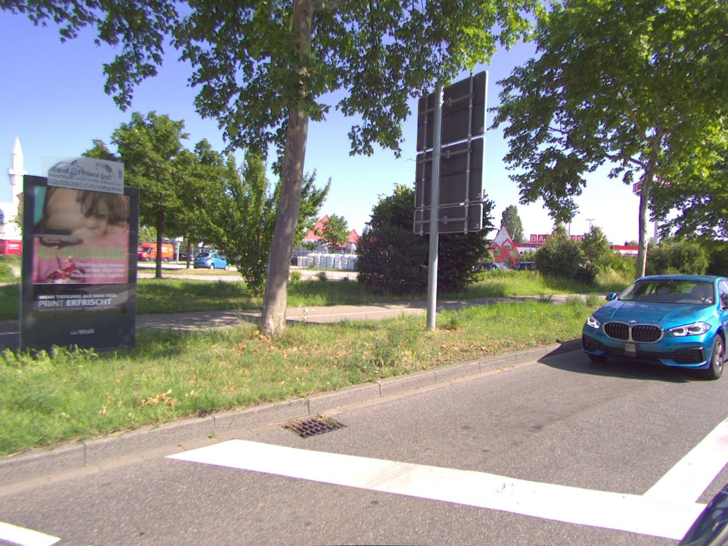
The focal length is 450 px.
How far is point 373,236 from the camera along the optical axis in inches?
734

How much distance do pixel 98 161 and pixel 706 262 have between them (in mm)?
49114

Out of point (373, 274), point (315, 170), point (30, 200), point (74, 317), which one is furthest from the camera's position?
point (373, 274)

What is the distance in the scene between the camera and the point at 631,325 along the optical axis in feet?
21.6

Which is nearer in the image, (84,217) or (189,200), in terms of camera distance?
(84,217)

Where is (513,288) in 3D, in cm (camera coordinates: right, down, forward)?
(758, 76, 2272)

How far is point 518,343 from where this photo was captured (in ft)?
26.2

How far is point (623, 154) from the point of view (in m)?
16.4

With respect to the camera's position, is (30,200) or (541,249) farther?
(541,249)

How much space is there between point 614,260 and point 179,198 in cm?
3146

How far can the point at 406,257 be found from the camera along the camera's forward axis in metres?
18.0

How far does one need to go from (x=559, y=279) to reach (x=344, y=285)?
1496cm

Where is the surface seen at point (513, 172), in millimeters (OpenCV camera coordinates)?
(5588, -3600, 16670)

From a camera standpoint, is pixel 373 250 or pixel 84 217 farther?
pixel 373 250

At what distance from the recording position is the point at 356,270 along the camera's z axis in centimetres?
1966

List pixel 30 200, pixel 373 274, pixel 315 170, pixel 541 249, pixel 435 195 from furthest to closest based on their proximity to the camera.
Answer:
pixel 541 249 → pixel 373 274 → pixel 315 170 → pixel 435 195 → pixel 30 200

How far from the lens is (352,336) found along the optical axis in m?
8.01

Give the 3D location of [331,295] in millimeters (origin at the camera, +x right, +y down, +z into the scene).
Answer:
(-1194, 802, 16922)

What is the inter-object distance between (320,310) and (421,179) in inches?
191

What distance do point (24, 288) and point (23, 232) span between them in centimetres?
73

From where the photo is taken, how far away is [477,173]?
8576 millimetres

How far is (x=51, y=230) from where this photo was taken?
20.5 feet

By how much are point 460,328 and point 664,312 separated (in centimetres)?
394
